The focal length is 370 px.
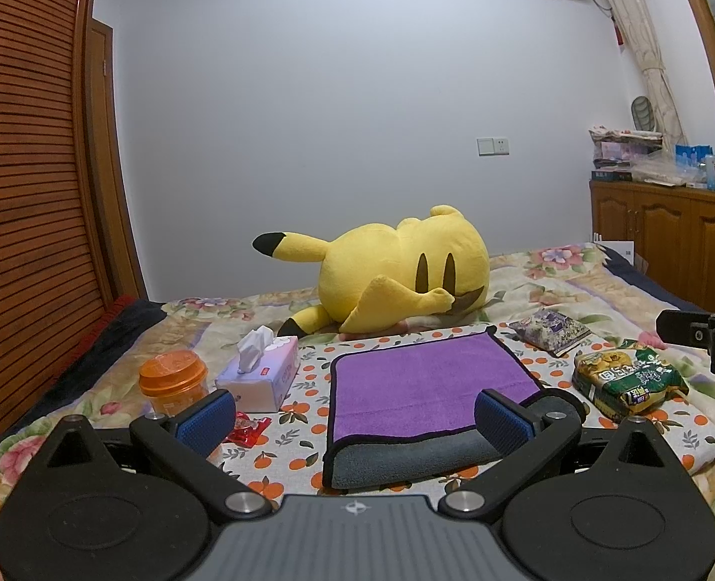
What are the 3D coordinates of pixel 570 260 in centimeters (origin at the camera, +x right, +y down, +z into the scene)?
(66.7, -9.9, 102.9)

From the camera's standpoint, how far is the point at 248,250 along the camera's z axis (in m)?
1.85

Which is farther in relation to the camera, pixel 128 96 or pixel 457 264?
pixel 128 96

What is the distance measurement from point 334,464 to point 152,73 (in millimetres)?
2152

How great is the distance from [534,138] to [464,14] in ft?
2.57

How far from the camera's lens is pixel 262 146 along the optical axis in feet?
5.62

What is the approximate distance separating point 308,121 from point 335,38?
0.48 meters

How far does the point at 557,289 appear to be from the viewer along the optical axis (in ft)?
2.85

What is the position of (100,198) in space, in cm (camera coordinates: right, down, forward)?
(-70.5, -26.2, 82.6)

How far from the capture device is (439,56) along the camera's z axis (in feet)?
5.24

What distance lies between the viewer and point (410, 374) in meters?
0.56

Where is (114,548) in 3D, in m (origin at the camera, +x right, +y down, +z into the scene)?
(-0.038, 0.039, 0.038)

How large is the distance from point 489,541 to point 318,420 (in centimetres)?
45.1

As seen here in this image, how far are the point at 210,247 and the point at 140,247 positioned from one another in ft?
1.46

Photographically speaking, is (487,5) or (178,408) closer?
(178,408)

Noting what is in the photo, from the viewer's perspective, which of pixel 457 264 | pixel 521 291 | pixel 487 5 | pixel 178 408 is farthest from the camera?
pixel 487 5

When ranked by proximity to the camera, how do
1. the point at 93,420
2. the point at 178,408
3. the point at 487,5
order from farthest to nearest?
the point at 487,5
the point at 93,420
the point at 178,408

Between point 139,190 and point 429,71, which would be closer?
point 429,71

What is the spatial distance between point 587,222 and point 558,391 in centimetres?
185.5

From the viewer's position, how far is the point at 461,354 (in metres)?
0.59

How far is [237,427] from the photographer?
445 mm

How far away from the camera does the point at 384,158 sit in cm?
174.1

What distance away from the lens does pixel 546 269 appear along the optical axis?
102.1cm
